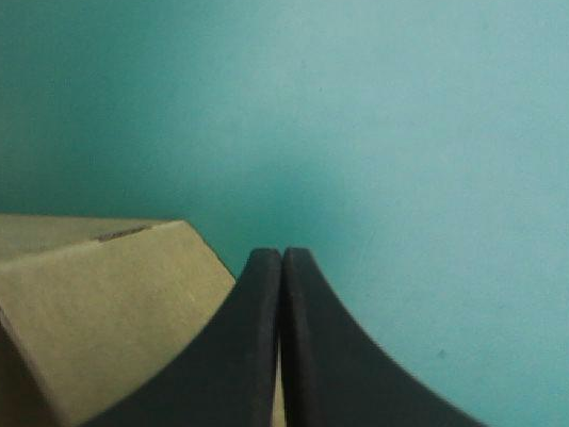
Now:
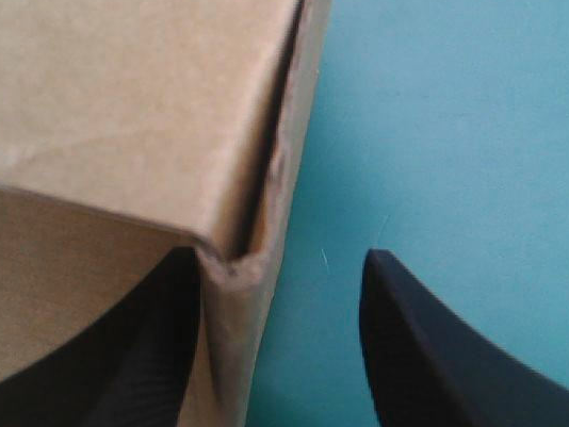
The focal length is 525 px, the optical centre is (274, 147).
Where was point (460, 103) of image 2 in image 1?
[441, 141]
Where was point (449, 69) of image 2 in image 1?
[432, 109]
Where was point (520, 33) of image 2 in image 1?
[496, 81]
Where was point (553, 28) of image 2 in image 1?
[525, 79]
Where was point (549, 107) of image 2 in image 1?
[519, 149]
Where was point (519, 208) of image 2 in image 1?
[490, 240]
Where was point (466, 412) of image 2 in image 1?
on the gripper
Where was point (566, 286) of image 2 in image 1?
[529, 315]
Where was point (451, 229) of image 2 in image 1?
[428, 257]
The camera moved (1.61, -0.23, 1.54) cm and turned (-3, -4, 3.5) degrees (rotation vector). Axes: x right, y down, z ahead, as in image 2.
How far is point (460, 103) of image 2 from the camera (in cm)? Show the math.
Same point in image 1: (441, 141)
Lens distortion: small
Without the rotation = (441, 141) rotated by (3, 4, -3.5) degrees = (481, 101)
Shift in x = 481 - 460 = 21 px
Pixels from centre = 481 - 274 = 207 px
Depth = (focal length * move right - pixels from centre * move ahead) / shift = (525 * 1.61 - 207 * 1.54) / 21 = (845.25 - 318.78) / 21 = 526.47 / 21 = 25.1 cm
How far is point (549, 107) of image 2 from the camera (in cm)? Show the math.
Same point in image 1: (519, 149)
Lens distortion: small
Without the rotation = (519, 149) rotated by (3, 4, -3.5) degrees = (565, 104)
Shift in x = 565 - 549 = 16 px
Pixels from centre = 565 - 274 = 291 px
Depth = (focal length * move right - pixels from centre * move ahead) / shift = (525 * 1.61 - 291 * 1.54) / 16 = (845.25 - 448.14) / 16 = 397.11 / 16 = 24.8 cm
